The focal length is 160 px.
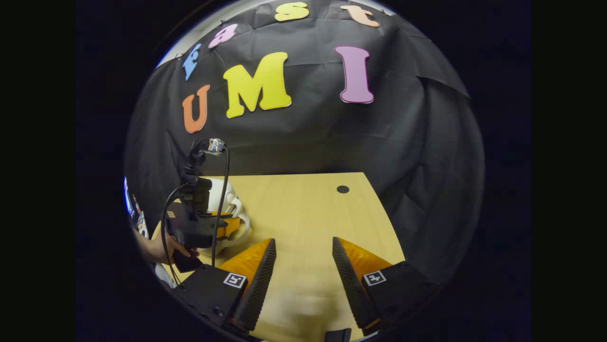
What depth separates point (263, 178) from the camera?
84.2 centimetres

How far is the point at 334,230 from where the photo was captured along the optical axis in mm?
500

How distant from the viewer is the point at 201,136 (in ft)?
2.423

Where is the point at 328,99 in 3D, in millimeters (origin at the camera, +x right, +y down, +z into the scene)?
(122, -436, 594)

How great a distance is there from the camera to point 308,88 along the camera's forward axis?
1.876ft

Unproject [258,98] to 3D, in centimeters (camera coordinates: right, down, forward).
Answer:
(-20.7, -47.3, 61.6)

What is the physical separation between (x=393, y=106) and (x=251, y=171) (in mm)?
863

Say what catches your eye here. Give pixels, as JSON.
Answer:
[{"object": "black cable", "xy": [223, 190]}]

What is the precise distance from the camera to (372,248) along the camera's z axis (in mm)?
408

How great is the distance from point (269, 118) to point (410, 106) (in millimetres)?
729

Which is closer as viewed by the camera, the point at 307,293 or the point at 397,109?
the point at 307,293

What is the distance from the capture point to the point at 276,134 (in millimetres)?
720

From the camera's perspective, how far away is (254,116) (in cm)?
67.4

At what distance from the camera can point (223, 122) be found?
696mm

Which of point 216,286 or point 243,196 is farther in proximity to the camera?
point 243,196

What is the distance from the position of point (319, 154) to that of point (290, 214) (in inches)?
14.78

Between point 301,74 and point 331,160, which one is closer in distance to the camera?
point 301,74

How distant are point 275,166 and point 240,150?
0.222 metres
